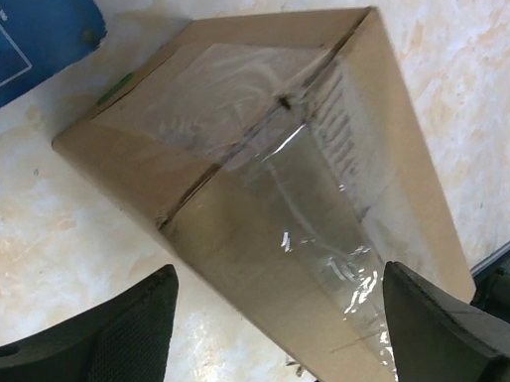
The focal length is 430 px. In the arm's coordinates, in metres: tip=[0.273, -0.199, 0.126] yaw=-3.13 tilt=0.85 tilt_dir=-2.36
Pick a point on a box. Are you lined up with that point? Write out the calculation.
Box: at (253, 142)
Going straight down, the gripper lands at: (282, 273)
Error right in the image ≈ -0.019 m
Error up in the image ≈ 0.048 m
Image right, in the arm's axes = (cos(yaw), sin(yaw)) = (cos(-3.13), sin(-3.13)) = (-1.000, -0.012)
Image up, in the arm's axes = (-sin(yaw), cos(yaw)) = (0.012, -1.000)
Move = error right × image right + error up × image up = -0.019 × (-1.000, -0.012) + 0.048 × (0.012, -1.000) = (0.020, -0.048) m
New position = tip + move = (0.273, -0.199) + (0.020, -0.048) = (0.293, -0.247) m
Length of the move = √(0.020² + (-0.048)²) = 0.052 m
Lined up (within 0.02 m)? 0.052 ≥ 0.02, so no
